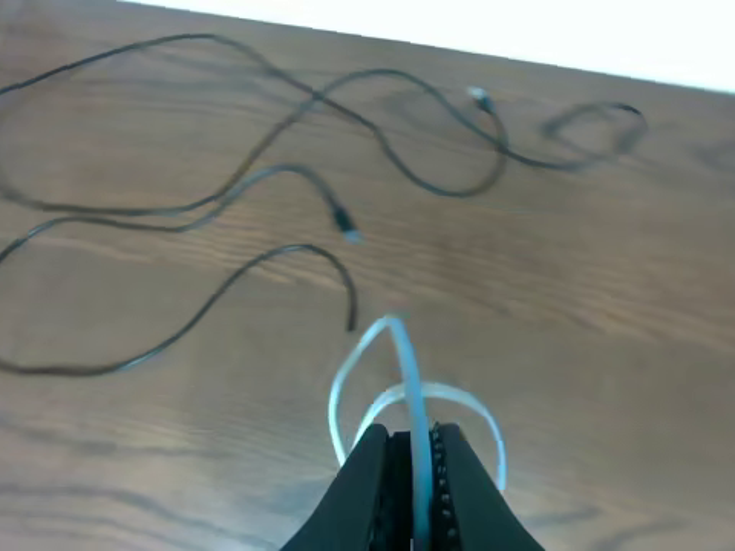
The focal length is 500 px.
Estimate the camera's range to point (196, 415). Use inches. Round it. Maybe 20 in.
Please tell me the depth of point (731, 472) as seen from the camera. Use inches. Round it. 18 in.
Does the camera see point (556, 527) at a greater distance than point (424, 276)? nope
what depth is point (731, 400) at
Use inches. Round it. I'd say 19 in.
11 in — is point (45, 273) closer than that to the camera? nope
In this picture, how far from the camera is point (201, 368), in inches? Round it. About 21 in.
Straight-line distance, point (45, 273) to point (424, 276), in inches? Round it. I get 16 in.
